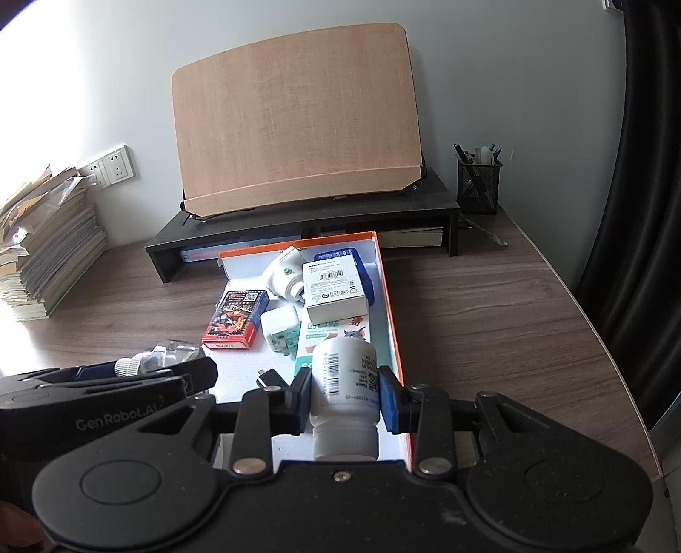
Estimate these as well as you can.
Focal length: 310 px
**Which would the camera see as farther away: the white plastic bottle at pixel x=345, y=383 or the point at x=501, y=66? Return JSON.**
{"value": "point at x=501, y=66"}

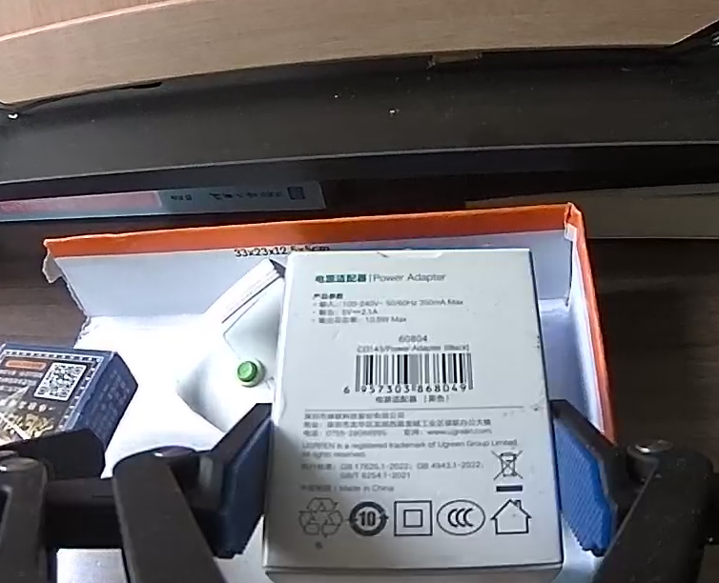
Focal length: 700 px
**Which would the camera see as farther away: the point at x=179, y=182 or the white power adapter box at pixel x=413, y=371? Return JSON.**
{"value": "point at x=179, y=182"}

